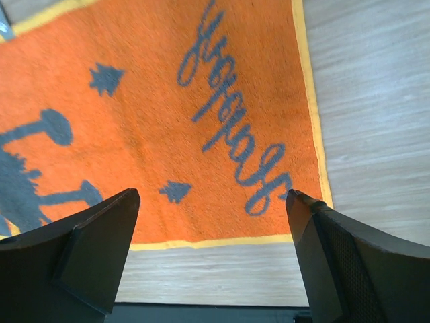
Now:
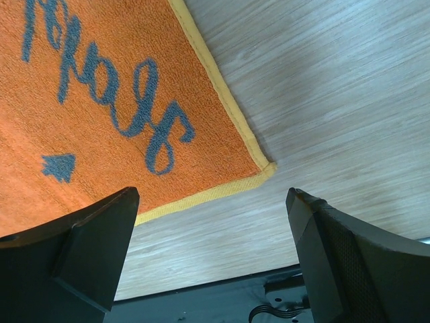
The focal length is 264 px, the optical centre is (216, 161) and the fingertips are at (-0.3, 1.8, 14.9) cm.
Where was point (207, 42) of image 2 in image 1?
[325, 144]
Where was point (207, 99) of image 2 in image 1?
[312, 178]
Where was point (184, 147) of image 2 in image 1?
[279, 202]
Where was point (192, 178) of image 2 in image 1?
[275, 224]
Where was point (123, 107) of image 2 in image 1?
[249, 166]
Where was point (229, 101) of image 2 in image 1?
[324, 182]
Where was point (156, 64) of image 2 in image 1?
[285, 148]
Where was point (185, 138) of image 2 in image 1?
[283, 196]
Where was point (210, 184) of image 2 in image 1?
[286, 231]
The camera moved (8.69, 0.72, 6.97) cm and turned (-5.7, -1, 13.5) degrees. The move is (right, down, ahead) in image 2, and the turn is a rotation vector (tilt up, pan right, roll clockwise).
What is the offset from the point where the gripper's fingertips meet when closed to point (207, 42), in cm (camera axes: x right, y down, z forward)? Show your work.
In image 1: (325, 144)
Lens distortion: small
Corrected for the turn = (325, 144) rotated by (5.7, 1, -13.5) degrees = (322, 91)
Shift in x = 322 - 207 = 115 px
Pixels from centre = 322 - 216 = 106 px
Depth = (focal length · move right - pixels from centre · move ahead) / shift = (264 · 8.69 - 106 · 6.97) / 115 = (2294.16 - 738.82) / 115 = 1555.34 / 115 = 13.5 cm
Right of the camera = (x - centre x) · depth / focal length = (207 - 216) · 13.5 / 264 = -0.5 cm
Down from the camera = (y - centre y) · depth / focal length = (42 - 161) · 13.5 / 264 = -6.1 cm
Offset = (right, down, depth) - fingertips = (-0.5, -6.1, 13.5) - (-0.3, 1.8, 14.9) = (-0.2, -7.9, -1.4) cm
If I closed now, would that point be between the fingertips? no
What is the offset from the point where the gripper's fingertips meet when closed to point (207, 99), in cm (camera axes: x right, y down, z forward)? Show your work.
In image 1: (312, 178)
Lens distortion: small
Corrected for the turn = (312, 178) rotated by (5.7, 1, -13.5) degrees = (316, 128)
Shift in x = 316 - 207 = 109 px
Pixels from centre = 316 - 216 = 100 px
Depth = (focal length · move right - pixels from centre · move ahead) / shift = (264 · 8.69 - 100 · 6.97) / 109 = (2294.16 - 697) / 109 = 1597.16 / 109 = 14.7 cm
Right of the camera = (x - centre x) · depth / focal length = (207 - 216) · 14.7 / 264 = -0.5 cm
Down from the camera = (y - centre y) · depth / focal length = (99 - 161) · 14.7 / 264 = -3.5 cm
Offset = (right, down, depth) - fingertips = (-0.5, -3.5, 14.7) - (-0.3, 1.8, 14.9) = (-0.2, -5.3, -0.2) cm
If I closed now, would that point be between the fingertips? no
